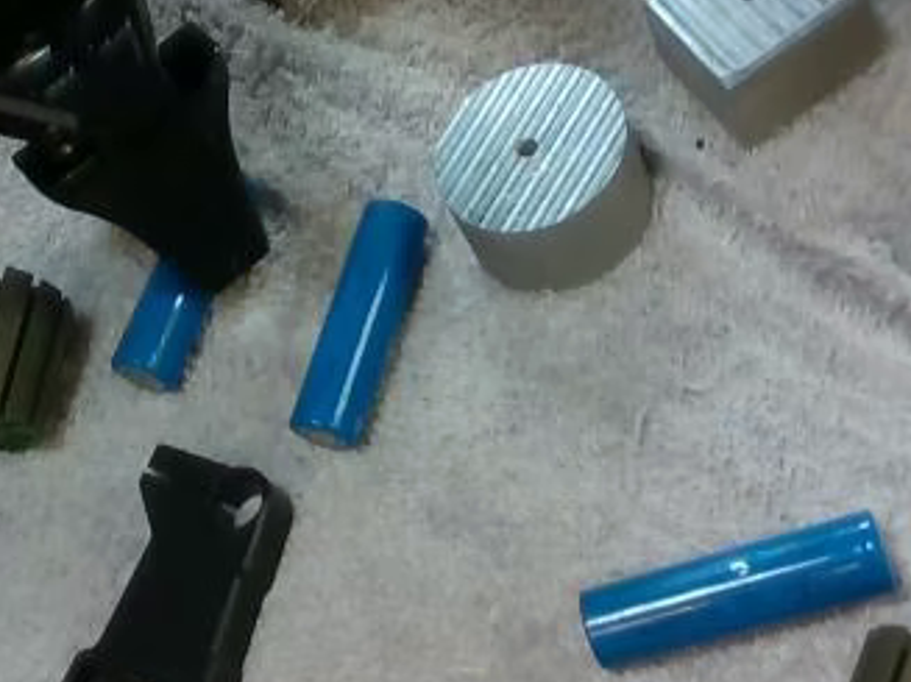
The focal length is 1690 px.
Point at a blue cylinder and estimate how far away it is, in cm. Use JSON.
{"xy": [806, 572], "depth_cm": 35.8}
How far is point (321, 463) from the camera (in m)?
0.434
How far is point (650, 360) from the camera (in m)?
0.410
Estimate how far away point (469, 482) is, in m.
0.415
